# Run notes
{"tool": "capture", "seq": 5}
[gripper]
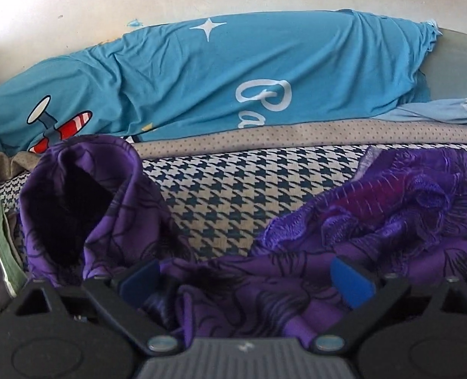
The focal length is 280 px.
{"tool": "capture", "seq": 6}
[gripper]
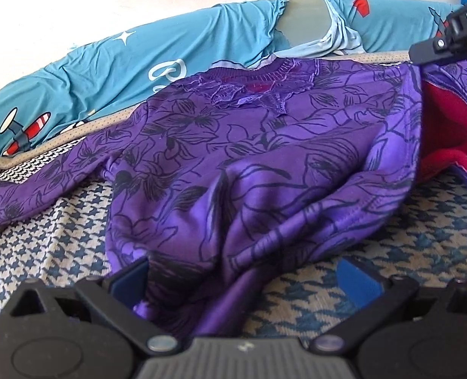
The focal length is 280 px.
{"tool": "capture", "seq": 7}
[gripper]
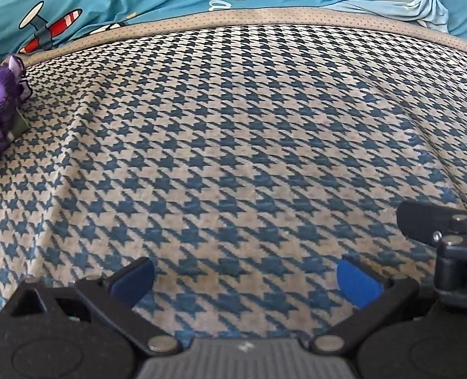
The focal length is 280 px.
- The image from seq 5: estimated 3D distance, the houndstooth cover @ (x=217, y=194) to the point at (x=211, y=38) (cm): 22.1
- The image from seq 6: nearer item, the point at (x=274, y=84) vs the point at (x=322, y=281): point at (x=322, y=281)
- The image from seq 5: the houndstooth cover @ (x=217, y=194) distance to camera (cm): 31.1
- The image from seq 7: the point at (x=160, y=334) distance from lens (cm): 6.3
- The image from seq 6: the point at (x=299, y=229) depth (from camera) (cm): 16.8
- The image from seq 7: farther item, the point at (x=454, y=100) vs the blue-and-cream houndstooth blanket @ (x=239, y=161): point at (x=454, y=100)
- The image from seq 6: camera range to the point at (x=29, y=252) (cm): 24.6
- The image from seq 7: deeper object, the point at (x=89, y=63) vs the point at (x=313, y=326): point at (x=89, y=63)
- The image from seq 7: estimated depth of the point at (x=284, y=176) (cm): 20.4
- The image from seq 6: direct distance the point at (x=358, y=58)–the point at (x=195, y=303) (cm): 58.7
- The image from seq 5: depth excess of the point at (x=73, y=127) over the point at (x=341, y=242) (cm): 22.3
